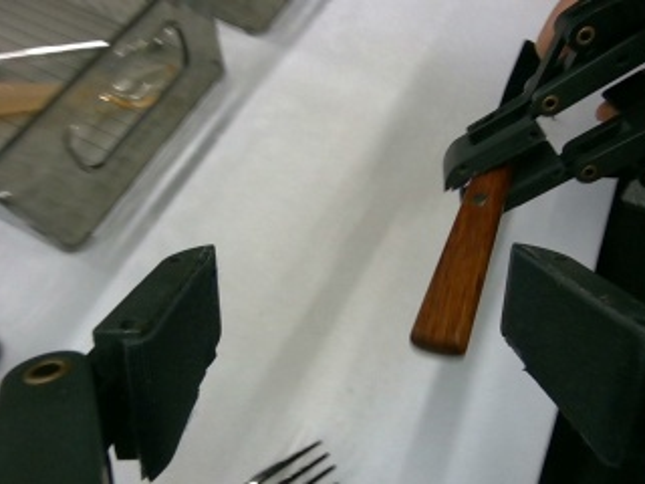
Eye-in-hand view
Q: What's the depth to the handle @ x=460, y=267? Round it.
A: Depth: 0.14 metres.
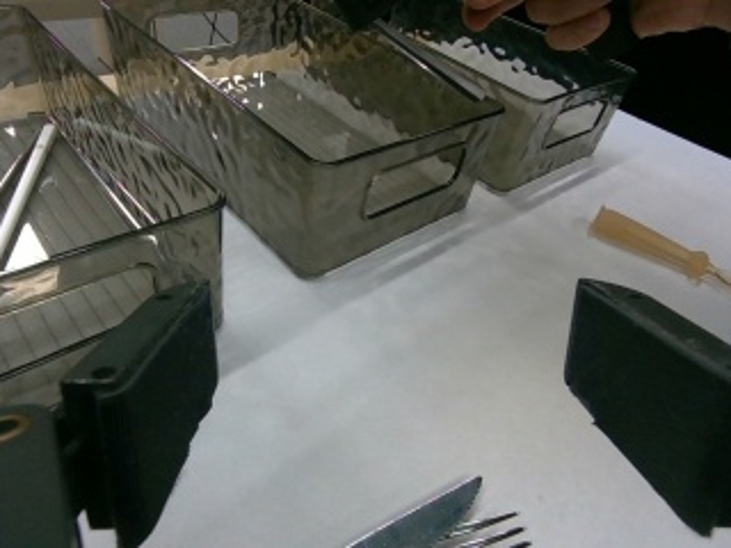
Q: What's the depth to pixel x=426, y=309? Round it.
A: Depth: 0.28 metres.
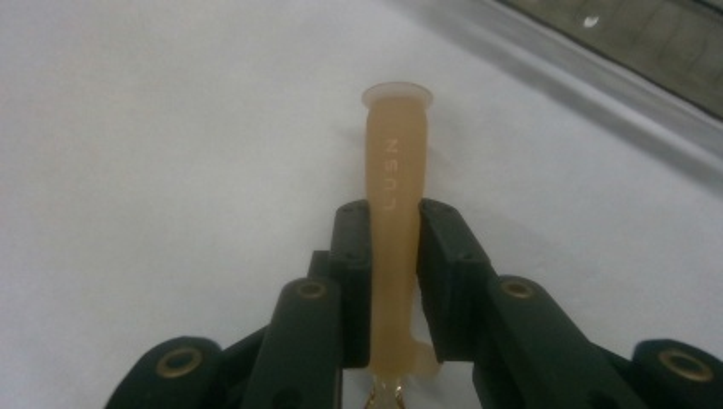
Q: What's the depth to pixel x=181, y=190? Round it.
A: Depth: 0.13 metres.
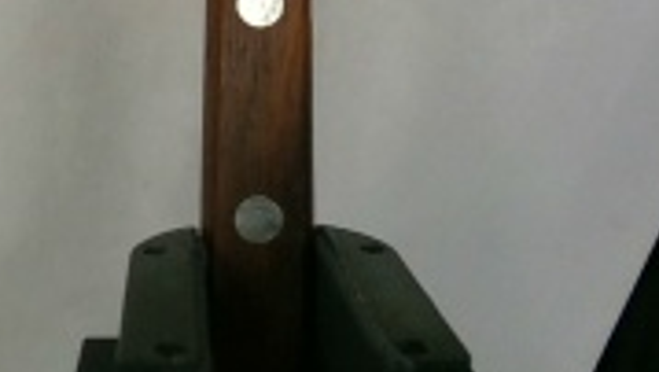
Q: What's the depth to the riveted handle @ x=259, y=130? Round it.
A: Depth: 0.09 metres.
